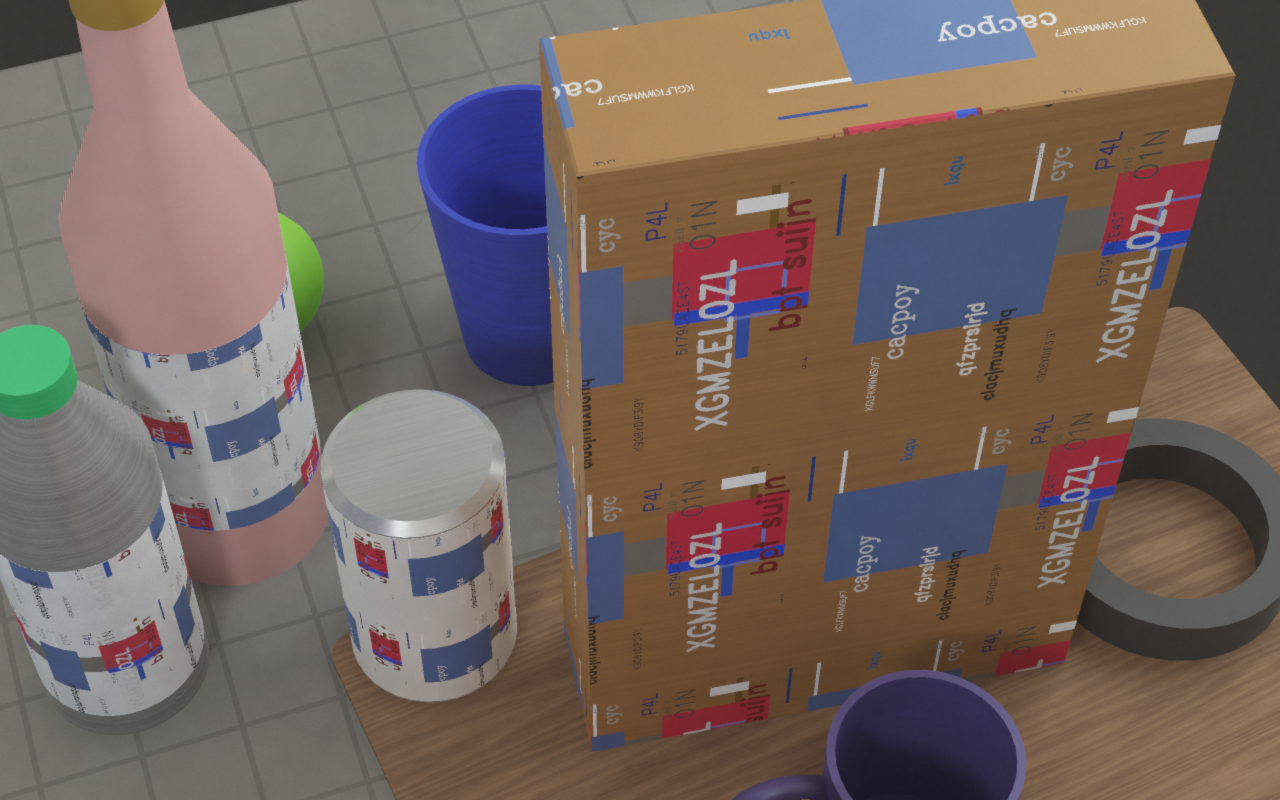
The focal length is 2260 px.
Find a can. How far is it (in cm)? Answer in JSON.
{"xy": [422, 543], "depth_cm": 79.5}
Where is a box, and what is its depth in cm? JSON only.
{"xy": [853, 335], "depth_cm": 70.1}
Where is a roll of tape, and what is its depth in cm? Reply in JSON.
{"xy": [1206, 617], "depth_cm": 88.3}
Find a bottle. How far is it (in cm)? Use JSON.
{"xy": [91, 546], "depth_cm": 78.3}
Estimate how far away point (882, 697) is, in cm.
79.6
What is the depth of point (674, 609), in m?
0.804
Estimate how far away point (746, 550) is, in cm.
78.4
